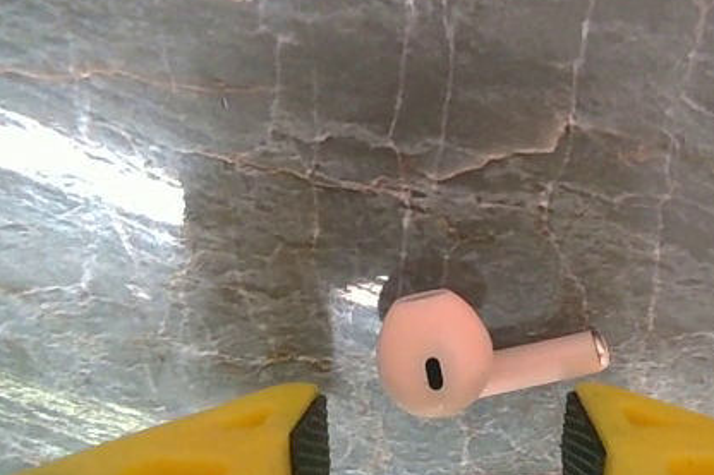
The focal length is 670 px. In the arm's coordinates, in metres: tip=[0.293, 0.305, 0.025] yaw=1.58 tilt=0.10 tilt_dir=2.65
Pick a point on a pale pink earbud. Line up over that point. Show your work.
Pale pink earbud: at (440, 362)
Where the gripper would land: (447, 412)
Gap right in the picture: about -0.001 m
Gap up in the picture: about 0.009 m
Picture right, in the arm's axes = (cos(yaw), sin(yaw)) = (cos(1.58), sin(1.58)) = (-0.009, 1.000)
Picture up, in the arm's axes = (-sin(yaw), cos(yaw)) = (-1.000, -0.009)
Move = gap right * picture right + gap up * picture up = -0.001 * (-0.009, 1.000) + 0.009 * (-1.000, -0.009) = (-0.009, -0.001) m
Target = tip + move = (0.293, 0.305) + (-0.009, -0.001) = (0.284, 0.304) m
Length of the move = sqrt((-0.009)^2 + (-0.001)^2) = 0.009 m
Lined up before moving (within 0.02 m)? 0.009 < 0.02, so yes
